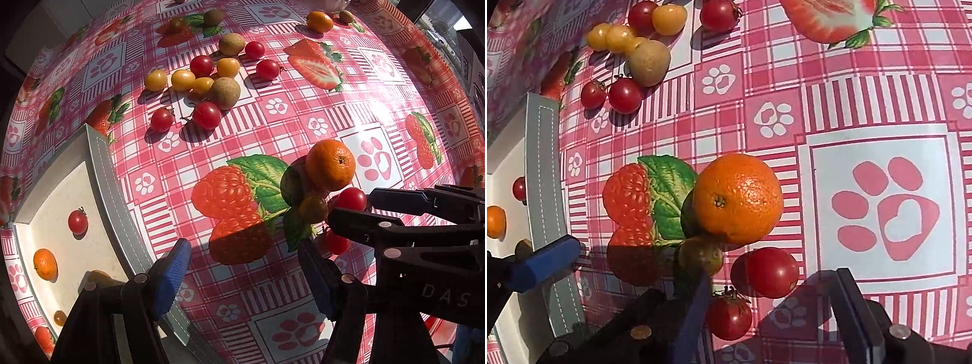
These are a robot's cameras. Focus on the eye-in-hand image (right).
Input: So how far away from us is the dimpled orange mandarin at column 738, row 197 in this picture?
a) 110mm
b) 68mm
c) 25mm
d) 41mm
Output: a
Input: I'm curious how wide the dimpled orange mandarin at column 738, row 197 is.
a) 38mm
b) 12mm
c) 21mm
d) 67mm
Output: a
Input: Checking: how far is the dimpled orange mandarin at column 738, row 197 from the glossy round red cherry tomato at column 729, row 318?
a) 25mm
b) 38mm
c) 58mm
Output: c
